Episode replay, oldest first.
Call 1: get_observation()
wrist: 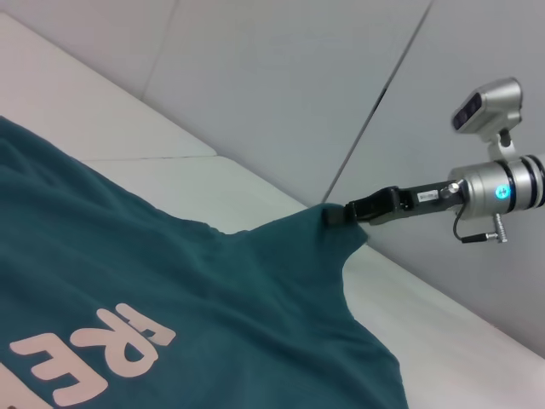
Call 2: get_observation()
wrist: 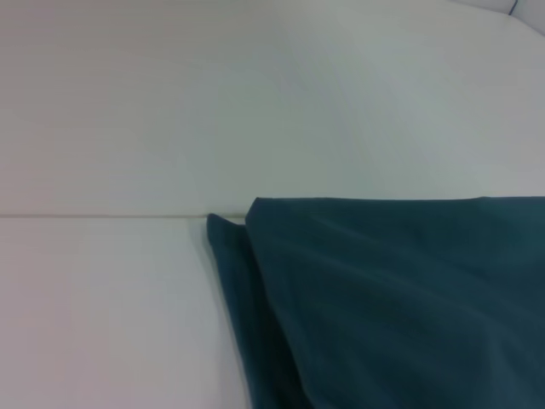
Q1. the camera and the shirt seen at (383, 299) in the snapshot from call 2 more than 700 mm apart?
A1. No.

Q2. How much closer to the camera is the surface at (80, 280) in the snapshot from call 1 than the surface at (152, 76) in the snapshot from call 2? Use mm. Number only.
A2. 75

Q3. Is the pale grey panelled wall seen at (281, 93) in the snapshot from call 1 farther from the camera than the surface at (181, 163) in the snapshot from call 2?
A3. Yes.

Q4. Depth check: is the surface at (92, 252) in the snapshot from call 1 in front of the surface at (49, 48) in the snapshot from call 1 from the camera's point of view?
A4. Yes.

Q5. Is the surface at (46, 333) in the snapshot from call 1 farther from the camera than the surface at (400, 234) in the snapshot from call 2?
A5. No.

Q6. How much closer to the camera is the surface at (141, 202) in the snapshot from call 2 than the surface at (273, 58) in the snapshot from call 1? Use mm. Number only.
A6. 493

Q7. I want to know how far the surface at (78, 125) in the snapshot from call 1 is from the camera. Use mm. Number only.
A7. 652

